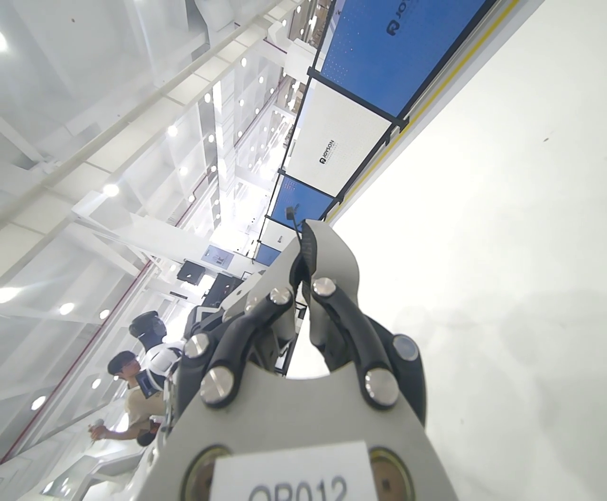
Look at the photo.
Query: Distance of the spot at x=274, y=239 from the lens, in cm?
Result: 507.8 centimetres
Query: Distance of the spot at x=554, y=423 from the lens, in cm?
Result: 11.5 centimetres
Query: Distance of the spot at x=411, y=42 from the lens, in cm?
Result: 173.3 centimetres
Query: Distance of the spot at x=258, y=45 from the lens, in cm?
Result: 659.9 centimetres
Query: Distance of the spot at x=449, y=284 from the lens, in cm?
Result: 21.8 centimetres
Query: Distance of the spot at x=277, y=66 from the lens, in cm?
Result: 750.7 centimetres
